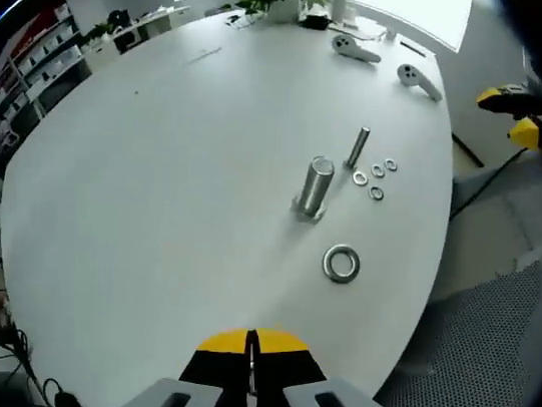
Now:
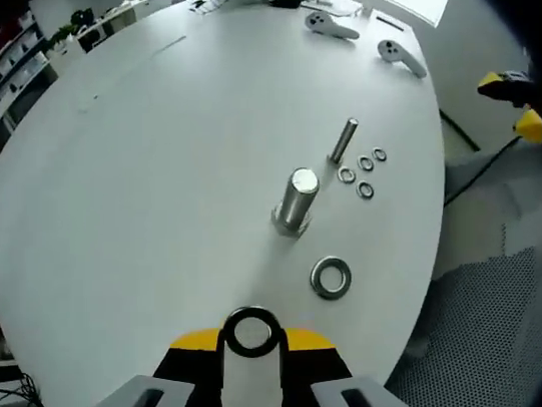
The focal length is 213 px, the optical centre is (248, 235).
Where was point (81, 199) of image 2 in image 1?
[115, 177]
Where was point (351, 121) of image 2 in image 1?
[364, 129]
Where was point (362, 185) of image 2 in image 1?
[373, 189]
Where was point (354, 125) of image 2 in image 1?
[366, 132]
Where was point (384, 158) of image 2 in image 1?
[395, 169]
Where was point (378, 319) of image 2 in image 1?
[384, 310]
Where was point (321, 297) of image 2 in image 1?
[331, 280]
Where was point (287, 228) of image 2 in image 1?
[305, 214]
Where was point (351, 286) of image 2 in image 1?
[359, 272]
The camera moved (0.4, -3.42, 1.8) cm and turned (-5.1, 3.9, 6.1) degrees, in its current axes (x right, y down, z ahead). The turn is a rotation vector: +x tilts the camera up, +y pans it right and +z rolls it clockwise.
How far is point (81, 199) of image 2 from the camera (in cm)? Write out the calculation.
Match in image 1: (115, 177)
Lens distortion: too large to triangulate
Depth: about 20.3 cm
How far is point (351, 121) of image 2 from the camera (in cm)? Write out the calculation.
Match in image 1: (364, 129)
Lens distortion: too large to triangulate
Depth: about 14.0 cm
